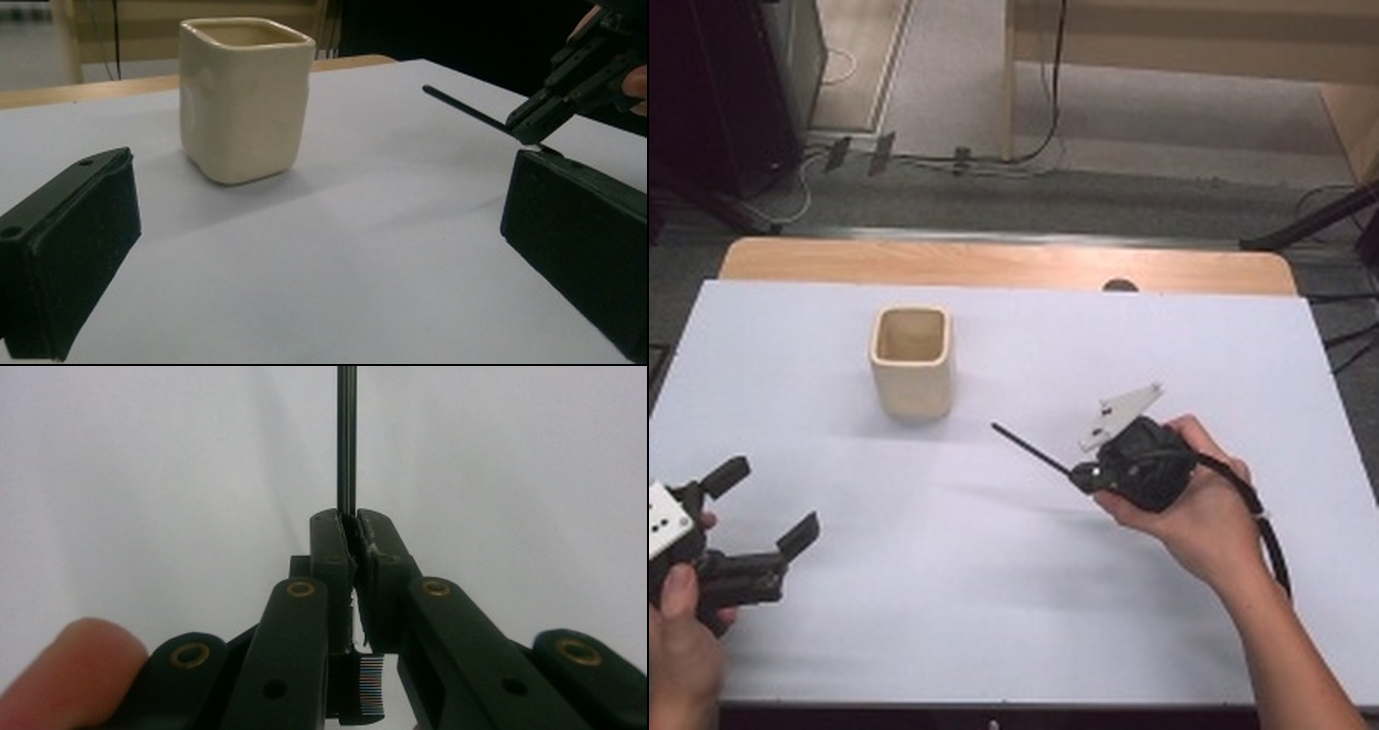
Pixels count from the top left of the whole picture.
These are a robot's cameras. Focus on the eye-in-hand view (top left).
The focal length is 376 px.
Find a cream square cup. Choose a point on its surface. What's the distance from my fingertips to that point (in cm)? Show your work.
Where the fingertips would meet: at (315, 163), depth ≈ 11.2 cm
Cream square cup: at (246, 101), depth ≈ 24.7 cm
Ahead = object depth - fingertip depth = 24.7 - 11.2 = 13.5 cm
Right of the fingertips ≈ -3.3 cm
Down from the fingertips ≈ -3.9 cm
Total distance = √(ahead² + right² + down²) = √(13.5² + (-3.3)² + (-3.9)²) = 14.4 cm
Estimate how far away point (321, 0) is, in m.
1.909
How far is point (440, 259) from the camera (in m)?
0.249
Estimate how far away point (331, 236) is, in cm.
25.6
